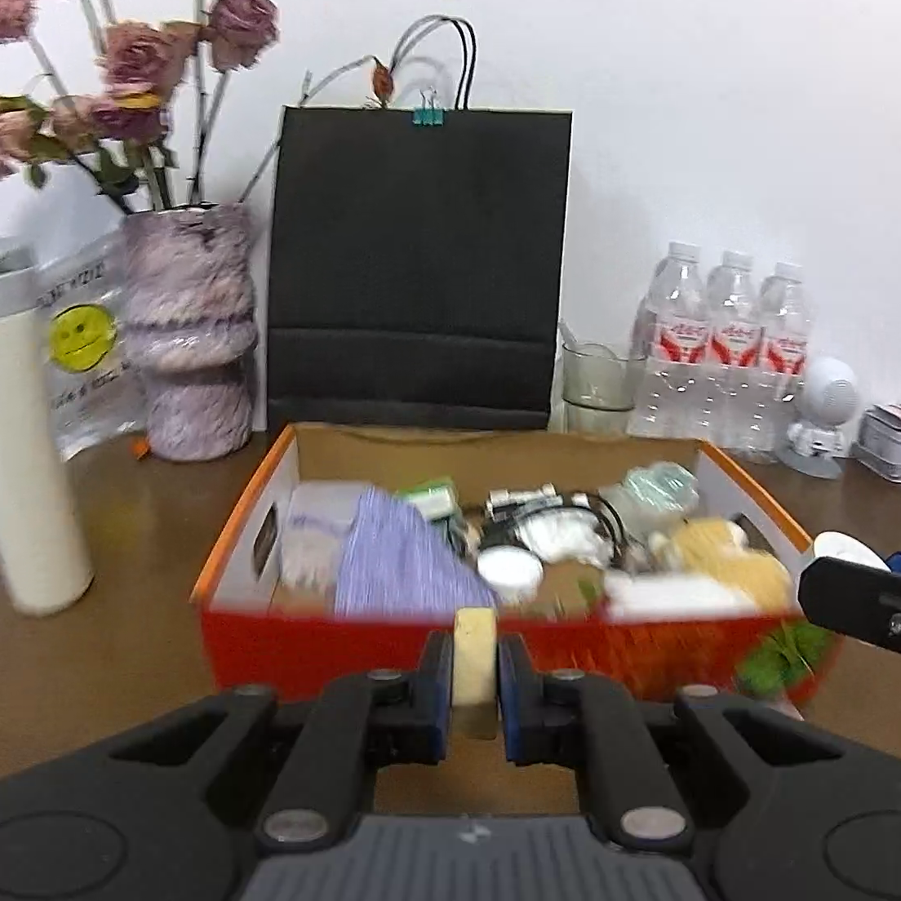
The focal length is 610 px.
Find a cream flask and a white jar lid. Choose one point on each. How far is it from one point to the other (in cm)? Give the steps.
Cream flask: at (19, 424), depth ≈ 27.2 cm
White jar lid: at (509, 571), depth ≈ 37.8 cm
Gap in the image plane ≈ 29.2 cm
Depth gap = 37.8 - 27.2 = 10.6 cm
Straight-line distance = √(gap in the image plane² + depth gap²) = √(29.2² + 10.6²) = 31.1 cm
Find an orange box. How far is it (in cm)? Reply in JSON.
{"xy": [399, 653], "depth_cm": 24.9}
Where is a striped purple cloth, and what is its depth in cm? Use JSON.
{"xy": [391, 563], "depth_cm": 33.2}
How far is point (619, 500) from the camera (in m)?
0.426
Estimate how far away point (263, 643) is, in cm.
24.2
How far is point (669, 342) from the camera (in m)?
0.564
